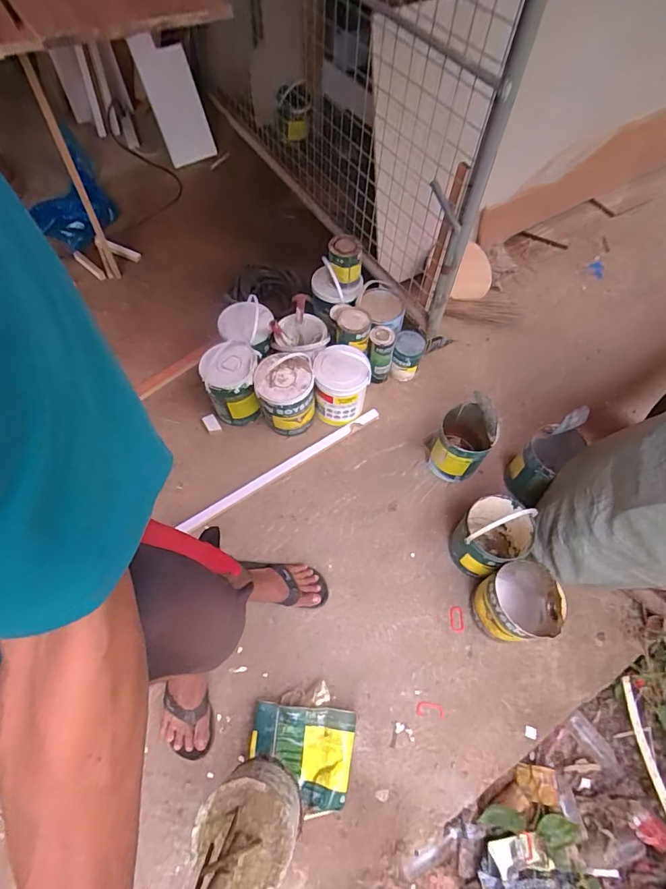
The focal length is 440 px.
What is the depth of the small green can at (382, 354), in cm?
147.8
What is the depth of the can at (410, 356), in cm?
152.1
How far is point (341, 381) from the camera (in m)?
1.33
